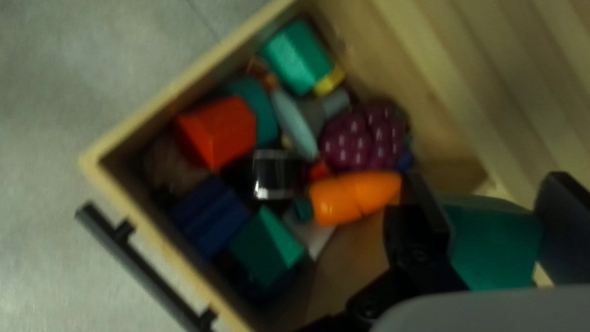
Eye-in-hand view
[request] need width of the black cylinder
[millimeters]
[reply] 41 mm
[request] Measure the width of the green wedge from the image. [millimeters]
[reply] 38 mm
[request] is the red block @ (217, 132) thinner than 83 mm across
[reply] yes
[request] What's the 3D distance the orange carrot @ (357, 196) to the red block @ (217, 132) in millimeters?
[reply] 110 mm
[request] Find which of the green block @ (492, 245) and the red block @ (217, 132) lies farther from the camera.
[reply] the red block
